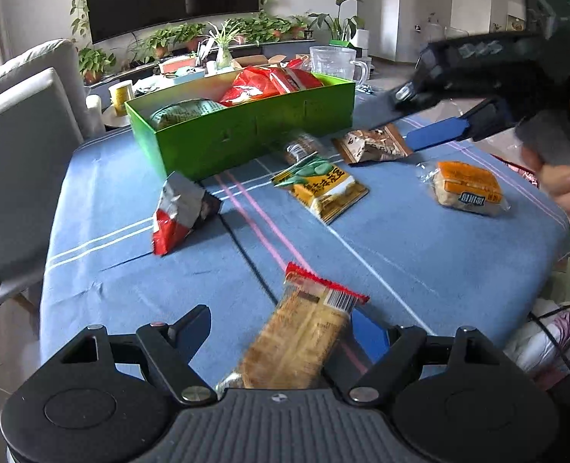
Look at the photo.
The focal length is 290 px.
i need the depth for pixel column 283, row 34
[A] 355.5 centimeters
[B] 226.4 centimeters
B
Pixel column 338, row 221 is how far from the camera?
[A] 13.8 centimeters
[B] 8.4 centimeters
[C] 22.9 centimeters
C
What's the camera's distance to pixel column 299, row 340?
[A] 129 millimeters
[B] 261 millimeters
A
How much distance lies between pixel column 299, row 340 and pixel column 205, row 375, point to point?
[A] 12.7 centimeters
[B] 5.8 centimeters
B
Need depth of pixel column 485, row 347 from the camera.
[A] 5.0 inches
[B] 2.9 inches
B
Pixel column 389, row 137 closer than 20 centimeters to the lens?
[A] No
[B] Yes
A
